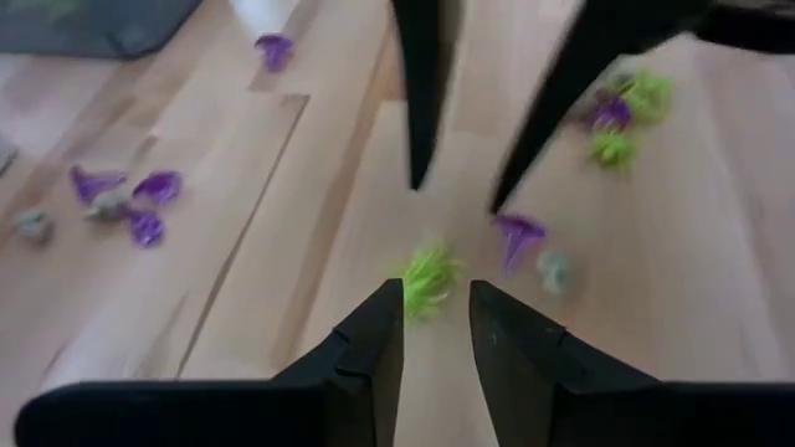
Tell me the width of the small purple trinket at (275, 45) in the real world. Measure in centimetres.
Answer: 2.4 cm.
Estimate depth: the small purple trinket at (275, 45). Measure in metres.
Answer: 0.263 m.
